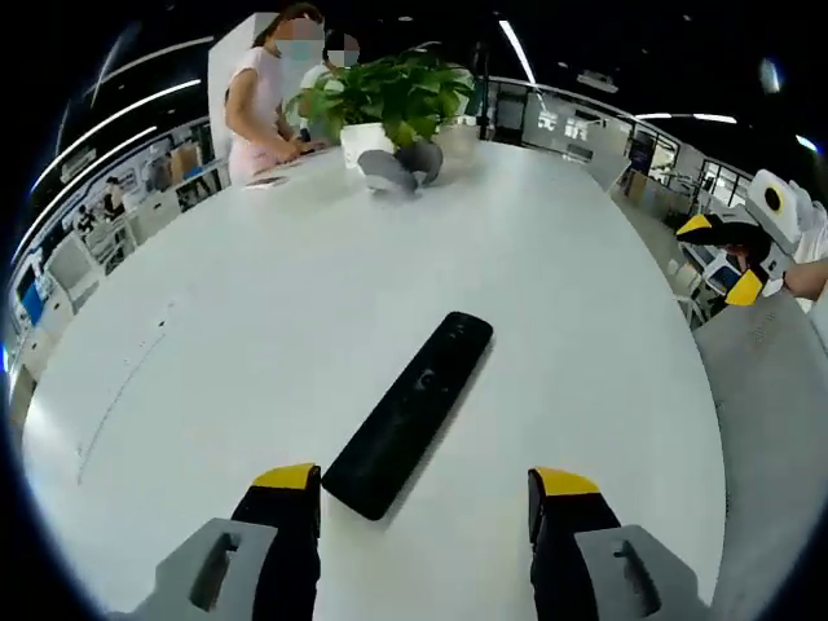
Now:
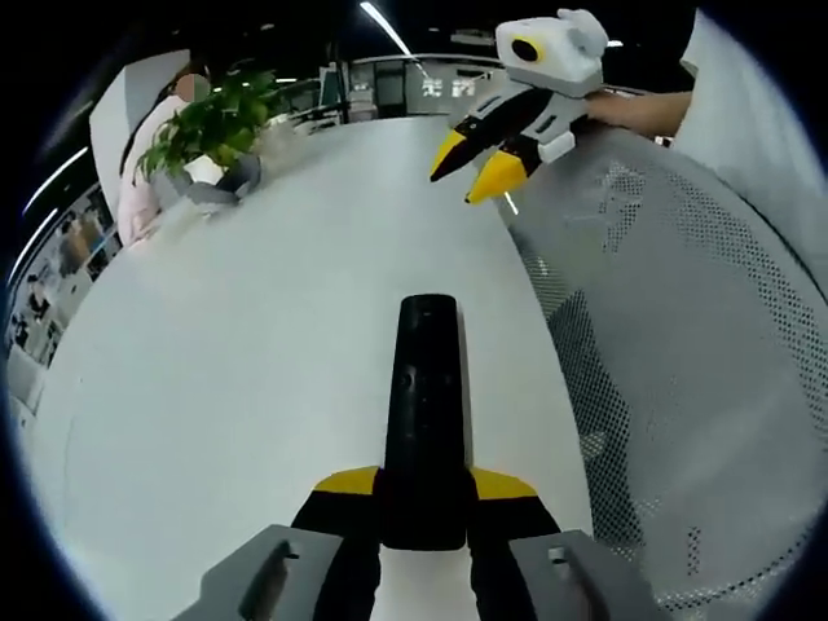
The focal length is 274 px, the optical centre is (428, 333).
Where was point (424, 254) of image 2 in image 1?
[655, 346]
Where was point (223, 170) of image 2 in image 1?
[394, 148]
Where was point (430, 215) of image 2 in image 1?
[644, 300]
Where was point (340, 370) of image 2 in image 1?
[626, 451]
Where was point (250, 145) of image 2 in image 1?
[432, 133]
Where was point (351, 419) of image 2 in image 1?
[635, 496]
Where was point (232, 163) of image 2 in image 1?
[407, 145]
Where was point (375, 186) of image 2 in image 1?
[581, 241]
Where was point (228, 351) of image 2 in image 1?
[497, 400]
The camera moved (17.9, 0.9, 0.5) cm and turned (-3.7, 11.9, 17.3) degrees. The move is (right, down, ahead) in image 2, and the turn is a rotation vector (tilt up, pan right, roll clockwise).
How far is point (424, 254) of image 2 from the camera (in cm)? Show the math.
In image 1: (655, 346)
Lens distortion: too large to triangulate
Estimated depth ≈ 24.4 cm
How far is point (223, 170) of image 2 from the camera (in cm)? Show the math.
In image 1: (394, 148)
Lens distortion: too large to triangulate
Estimated depth ≈ 38.4 cm
